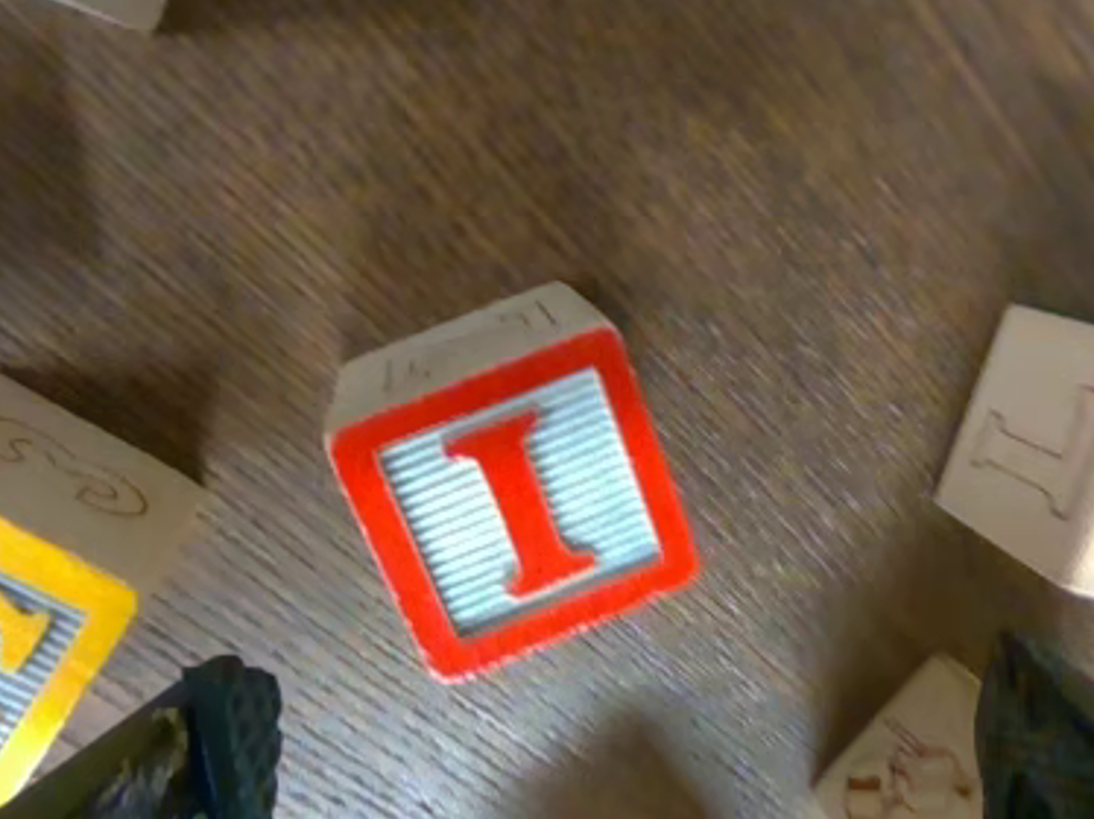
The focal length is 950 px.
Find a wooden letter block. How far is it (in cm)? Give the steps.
Location: (492, 446)
Opposite edges: (368, 535), (647, 422)
Size in the image = sqrt((647 - 368)^2 + (535 - 422)^2) = 301 px
Real size: about 3.0 cm
Depth = focal length * real size / size in the image = 950 * 3.0 / 301 = 9.5 cm
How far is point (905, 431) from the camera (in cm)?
13.8
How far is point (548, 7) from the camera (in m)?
0.116
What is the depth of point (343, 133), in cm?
11.4
